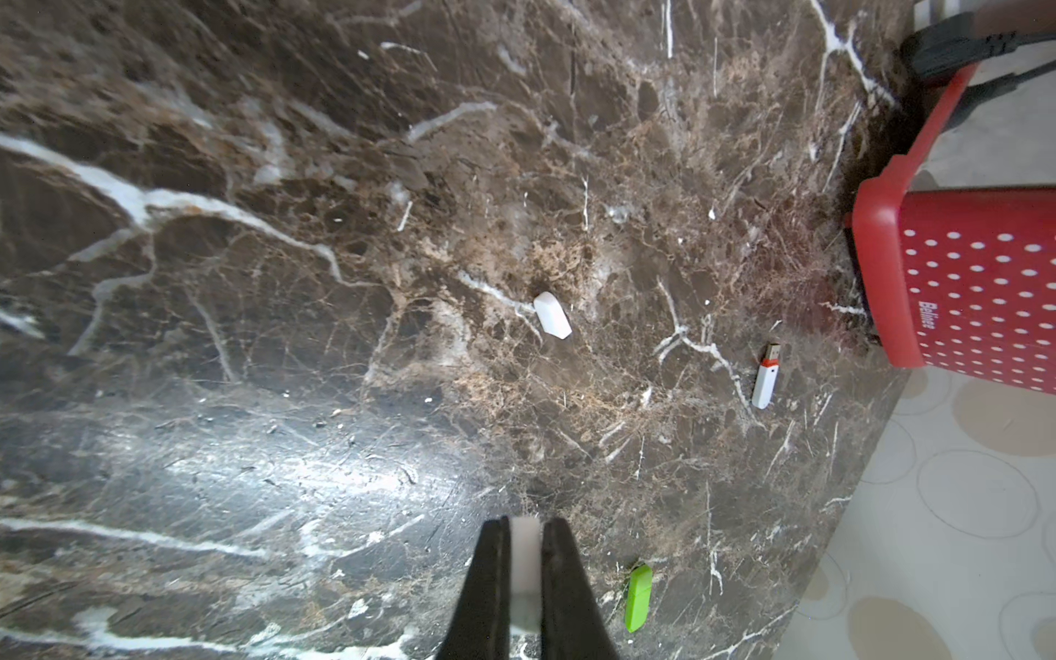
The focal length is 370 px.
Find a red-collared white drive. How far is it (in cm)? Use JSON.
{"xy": [768, 369], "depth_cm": 31.5}
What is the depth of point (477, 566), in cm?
7.6
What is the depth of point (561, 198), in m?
0.187
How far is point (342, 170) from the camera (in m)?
0.139
